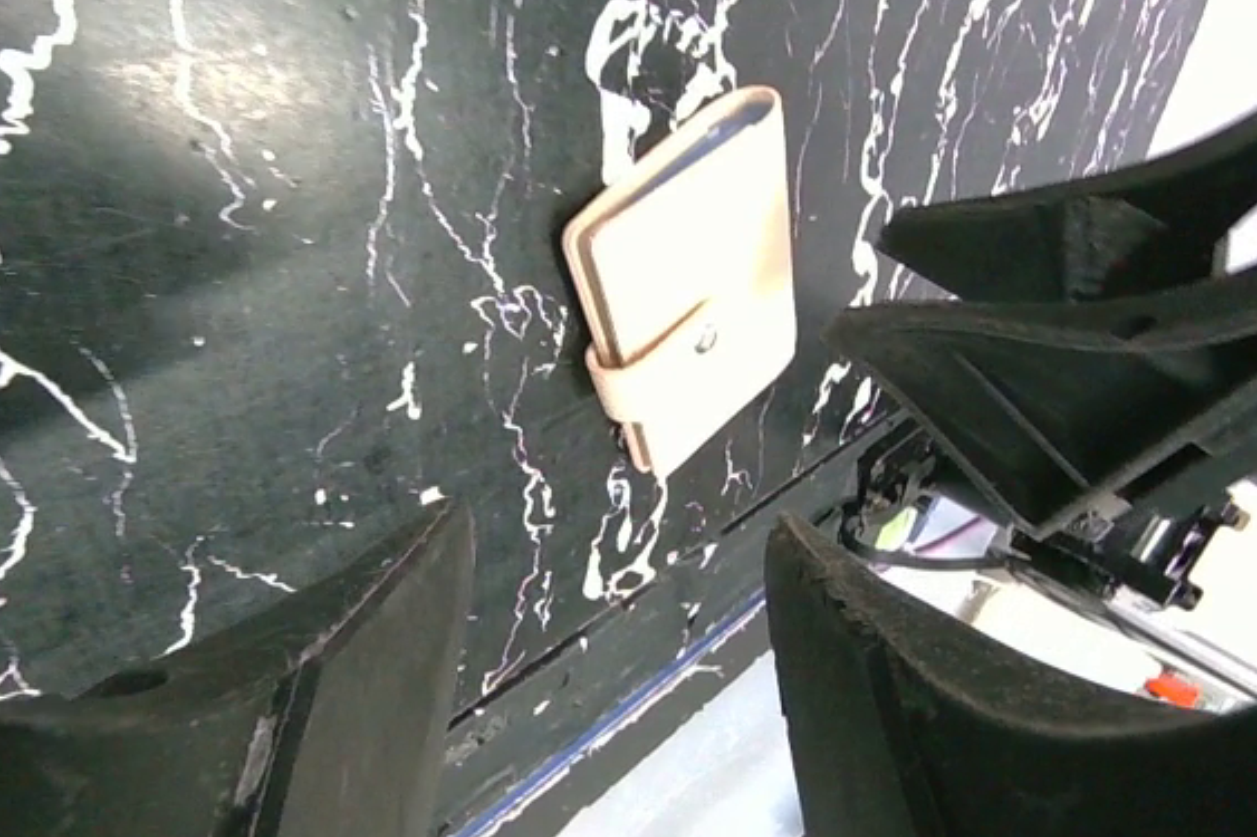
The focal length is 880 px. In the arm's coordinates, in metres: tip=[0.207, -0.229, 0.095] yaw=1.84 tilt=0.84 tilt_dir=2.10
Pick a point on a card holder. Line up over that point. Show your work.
Card holder: at (677, 257)
Going straight down, the gripper lands at: (355, 333)
Error right in the picture ≈ 0.091 m
Error up in the picture ≈ -0.013 m (measured in the arm's xy plane; from this camera angle, the point appears above the landing spot)
Picture right, in the arm's axes = (cos(yaw), sin(yaw)) = (cos(1.84), sin(1.84)) = (-0.266, 0.964)
Picture up, in the arm's axes = (-sin(yaw), cos(yaw)) = (-0.964, -0.266)
Move = error right × picture right + error up × picture up = 0.091 × (-0.266, 0.964) + (-0.013) × (-0.964, -0.266) = (-0.012, 0.091) m
Target = tip + move = (0.207, -0.229) + (-0.012, 0.091) = (0.195, -0.138) m
Length of the move = √((-0.012)² + 0.091²) = 0.092 m
Lined up before moving (within 0.02 m)? 0.092 ≥ 0.02, so no
